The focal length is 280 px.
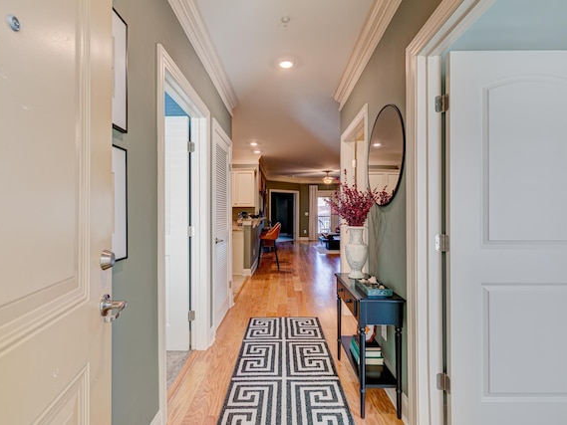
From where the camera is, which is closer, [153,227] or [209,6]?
[153,227]

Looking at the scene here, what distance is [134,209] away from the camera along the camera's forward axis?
1.26m

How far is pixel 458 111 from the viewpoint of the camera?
1.39 meters

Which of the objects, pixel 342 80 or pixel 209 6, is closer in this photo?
pixel 209 6

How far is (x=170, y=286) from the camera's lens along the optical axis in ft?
7.64

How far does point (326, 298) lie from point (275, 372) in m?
2.00

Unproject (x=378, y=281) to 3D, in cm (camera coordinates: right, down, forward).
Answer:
(68, 50, 208)

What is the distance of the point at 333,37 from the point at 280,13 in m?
0.50

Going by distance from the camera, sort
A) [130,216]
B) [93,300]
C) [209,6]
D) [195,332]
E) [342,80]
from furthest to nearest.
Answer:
[342,80]
[195,332]
[209,6]
[130,216]
[93,300]

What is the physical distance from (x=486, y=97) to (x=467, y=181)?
16.4 inches

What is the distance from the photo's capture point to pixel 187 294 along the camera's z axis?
234 cm

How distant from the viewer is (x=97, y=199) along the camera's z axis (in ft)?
2.36

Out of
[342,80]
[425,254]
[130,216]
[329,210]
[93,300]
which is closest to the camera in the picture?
[93,300]

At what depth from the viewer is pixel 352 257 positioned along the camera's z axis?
80.3 inches

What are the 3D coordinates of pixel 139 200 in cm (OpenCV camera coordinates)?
(-68, -6, 131)

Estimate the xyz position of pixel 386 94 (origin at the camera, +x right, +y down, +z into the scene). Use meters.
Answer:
(0.69, -0.80, 1.93)

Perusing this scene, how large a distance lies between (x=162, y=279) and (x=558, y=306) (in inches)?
78.0

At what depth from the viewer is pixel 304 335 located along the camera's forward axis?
2680 mm

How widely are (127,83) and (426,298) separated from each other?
172 cm

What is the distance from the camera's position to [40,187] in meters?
0.53

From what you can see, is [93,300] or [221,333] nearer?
[93,300]

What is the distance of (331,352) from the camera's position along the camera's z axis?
237 cm

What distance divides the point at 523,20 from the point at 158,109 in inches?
72.6
